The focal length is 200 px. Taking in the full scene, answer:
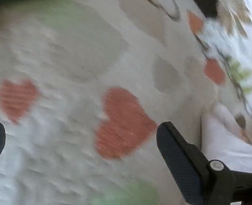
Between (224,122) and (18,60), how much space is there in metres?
0.388

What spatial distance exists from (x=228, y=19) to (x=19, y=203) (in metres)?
0.552

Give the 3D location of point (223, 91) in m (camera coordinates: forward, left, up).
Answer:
(0.441, -0.235, 0.017)

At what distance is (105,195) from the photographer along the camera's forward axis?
196 mm

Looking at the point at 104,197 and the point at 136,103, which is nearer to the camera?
the point at 104,197

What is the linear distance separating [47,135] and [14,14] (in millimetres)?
142

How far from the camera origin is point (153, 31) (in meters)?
0.342

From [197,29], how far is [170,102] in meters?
0.254

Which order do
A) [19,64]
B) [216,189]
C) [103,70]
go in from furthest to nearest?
[103,70]
[19,64]
[216,189]

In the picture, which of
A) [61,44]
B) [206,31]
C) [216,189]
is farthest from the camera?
[206,31]

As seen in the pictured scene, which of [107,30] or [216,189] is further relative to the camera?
[107,30]

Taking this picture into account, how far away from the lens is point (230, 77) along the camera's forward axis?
0.481 meters

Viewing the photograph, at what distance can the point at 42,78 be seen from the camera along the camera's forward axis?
0.627 feet

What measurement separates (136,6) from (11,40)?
9.48 inches

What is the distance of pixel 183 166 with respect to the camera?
89mm

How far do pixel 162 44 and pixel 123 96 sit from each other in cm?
14.9

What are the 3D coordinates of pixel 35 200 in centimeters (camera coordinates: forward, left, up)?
(15.7, 7.7, -9.5)

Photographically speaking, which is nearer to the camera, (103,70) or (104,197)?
(104,197)

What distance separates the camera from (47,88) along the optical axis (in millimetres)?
191

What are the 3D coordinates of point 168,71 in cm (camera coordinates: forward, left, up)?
(33.1, -7.3, 5.0)

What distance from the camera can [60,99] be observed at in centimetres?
19.8

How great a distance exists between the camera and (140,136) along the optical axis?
24.6cm

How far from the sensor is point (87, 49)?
239 millimetres
